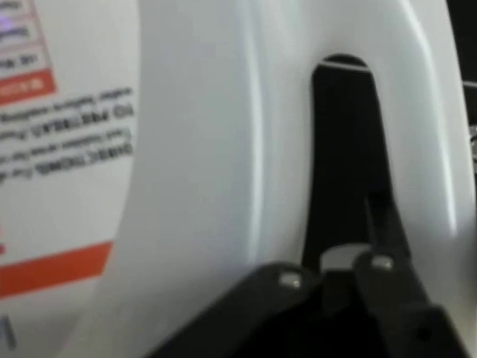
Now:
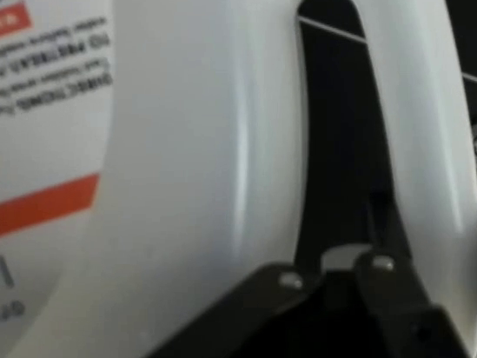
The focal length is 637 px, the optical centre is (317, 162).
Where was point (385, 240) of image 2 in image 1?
on the gripper
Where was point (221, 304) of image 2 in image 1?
on the gripper
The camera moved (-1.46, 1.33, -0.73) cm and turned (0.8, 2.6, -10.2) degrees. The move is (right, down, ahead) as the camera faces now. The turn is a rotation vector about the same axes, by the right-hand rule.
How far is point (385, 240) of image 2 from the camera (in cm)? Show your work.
Match in image 1: it moves with the camera, so can't triangulate
Depth by eye ≈ 14.2 cm
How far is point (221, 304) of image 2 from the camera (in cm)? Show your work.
Match in image 1: it moves with the camera, so can't triangulate
Depth by eye ≈ 11.2 cm
